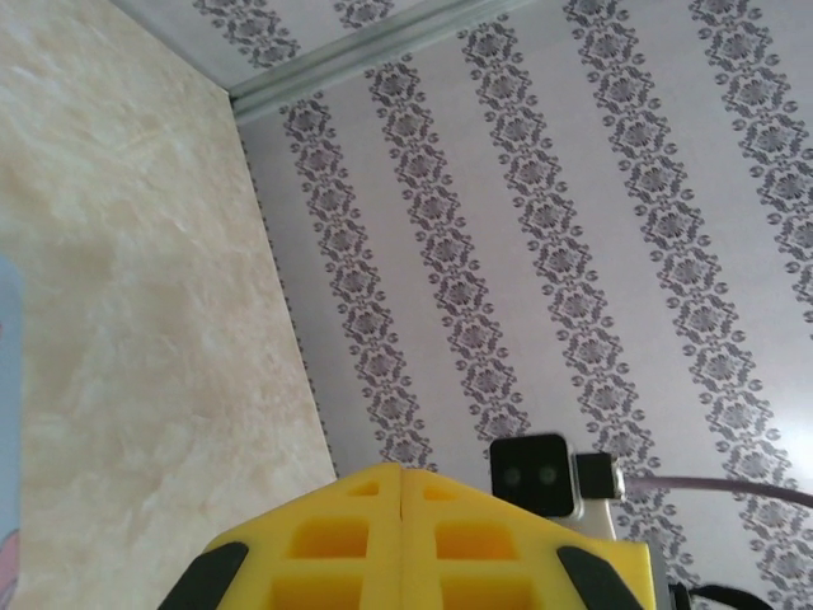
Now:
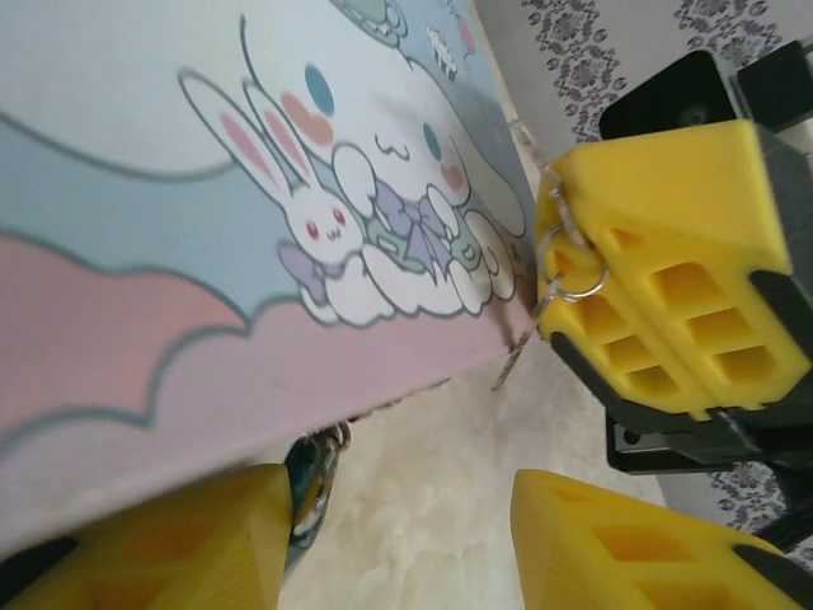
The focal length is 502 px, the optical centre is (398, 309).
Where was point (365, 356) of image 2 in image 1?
out of view
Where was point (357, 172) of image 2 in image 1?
out of view
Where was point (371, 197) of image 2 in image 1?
out of view
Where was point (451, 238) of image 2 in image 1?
out of view
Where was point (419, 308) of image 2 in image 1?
out of view
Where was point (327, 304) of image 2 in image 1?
out of view
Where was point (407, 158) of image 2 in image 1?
out of view
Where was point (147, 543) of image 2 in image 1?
on the gripper
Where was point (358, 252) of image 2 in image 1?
out of view
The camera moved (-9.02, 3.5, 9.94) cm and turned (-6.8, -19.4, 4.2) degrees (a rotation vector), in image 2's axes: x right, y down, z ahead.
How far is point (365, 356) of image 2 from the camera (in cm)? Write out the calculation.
In image 1: out of view, so can't triangulate
Estimated depth ≈ 6.5 cm
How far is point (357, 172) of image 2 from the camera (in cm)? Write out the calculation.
In image 1: out of view, so can't triangulate
Estimated depth ≈ 7.6 cm
